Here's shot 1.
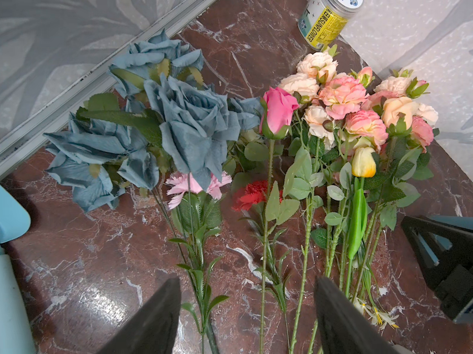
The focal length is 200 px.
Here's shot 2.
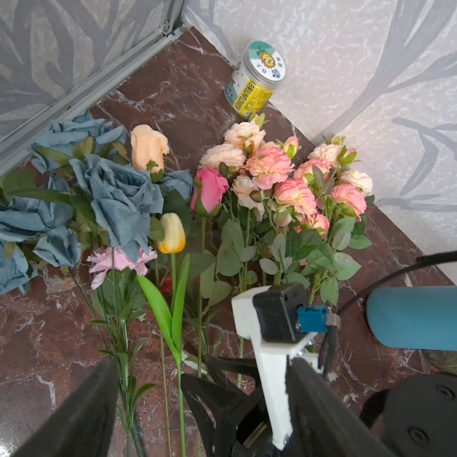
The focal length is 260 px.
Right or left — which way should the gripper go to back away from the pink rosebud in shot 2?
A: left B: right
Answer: A: left
